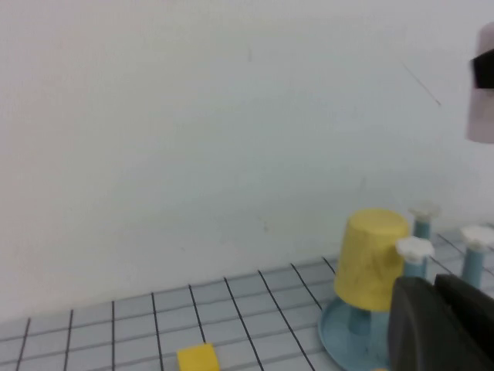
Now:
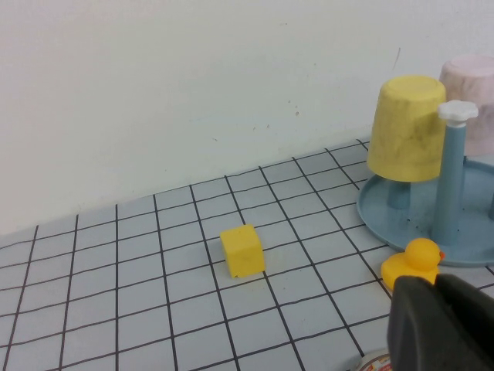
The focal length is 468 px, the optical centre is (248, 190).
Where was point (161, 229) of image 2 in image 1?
[116, 341]
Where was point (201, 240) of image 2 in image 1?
[157, 357]
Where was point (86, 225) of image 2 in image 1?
[38, 331]
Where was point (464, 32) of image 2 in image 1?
[422, 166]
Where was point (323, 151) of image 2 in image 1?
[289, 267]
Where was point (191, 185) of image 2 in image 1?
[153, 294]
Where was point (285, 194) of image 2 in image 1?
[249, 310]
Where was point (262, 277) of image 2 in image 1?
out of view
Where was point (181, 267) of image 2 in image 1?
out of view
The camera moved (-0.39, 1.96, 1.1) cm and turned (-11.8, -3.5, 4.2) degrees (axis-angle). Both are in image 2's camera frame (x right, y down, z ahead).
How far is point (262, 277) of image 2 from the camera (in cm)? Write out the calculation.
Match in image 1: out of view, so can't triangulate
Depth ≈ 46.4 cm
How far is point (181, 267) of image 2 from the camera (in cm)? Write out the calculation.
Match in image 1: out of view, so can't triangulate
Depth ≈ 49.4 cm
